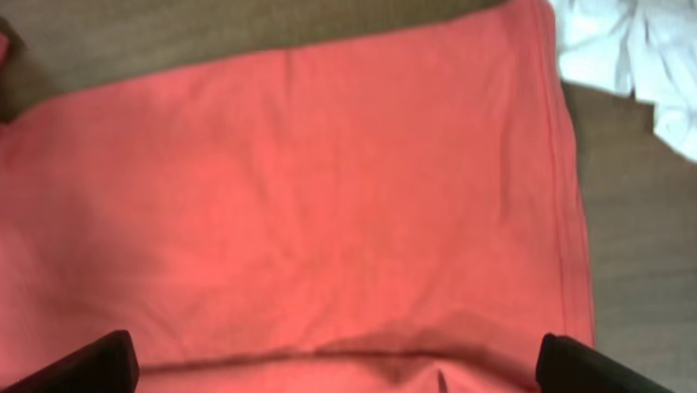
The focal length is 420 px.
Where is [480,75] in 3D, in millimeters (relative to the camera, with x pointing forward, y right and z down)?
(268, 84, -77)

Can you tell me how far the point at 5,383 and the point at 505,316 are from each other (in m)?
0.370

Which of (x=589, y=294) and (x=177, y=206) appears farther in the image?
(x=177, y=206)

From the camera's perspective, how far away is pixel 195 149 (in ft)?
0.973

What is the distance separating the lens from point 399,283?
27.1cm

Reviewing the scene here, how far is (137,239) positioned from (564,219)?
290 millimetres

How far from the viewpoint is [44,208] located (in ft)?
1.031

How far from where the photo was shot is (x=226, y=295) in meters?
0.289

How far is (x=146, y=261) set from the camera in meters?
0.299

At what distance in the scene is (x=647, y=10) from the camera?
23.9 centimetres

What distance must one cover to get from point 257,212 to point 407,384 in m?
0.149

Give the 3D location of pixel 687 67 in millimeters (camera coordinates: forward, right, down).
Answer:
(235, 191, -72)

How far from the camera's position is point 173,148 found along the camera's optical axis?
0.982 ft

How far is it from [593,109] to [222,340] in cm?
28.4

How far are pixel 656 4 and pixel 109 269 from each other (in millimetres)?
392

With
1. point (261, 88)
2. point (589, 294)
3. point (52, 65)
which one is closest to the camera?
point (589, 294)

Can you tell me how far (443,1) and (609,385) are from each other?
0.258 m

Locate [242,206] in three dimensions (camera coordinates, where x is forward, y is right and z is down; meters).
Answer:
(0.290, -0.074, 0.007)

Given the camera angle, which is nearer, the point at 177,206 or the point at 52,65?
the point at 177,206

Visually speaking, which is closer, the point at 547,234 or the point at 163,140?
the point at 547,234

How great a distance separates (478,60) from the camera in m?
0.269

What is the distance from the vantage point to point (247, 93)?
292 mm

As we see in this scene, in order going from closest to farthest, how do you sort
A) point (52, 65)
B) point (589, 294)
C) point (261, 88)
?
point (589, 294)
point (261, 88)
point (52, 65)
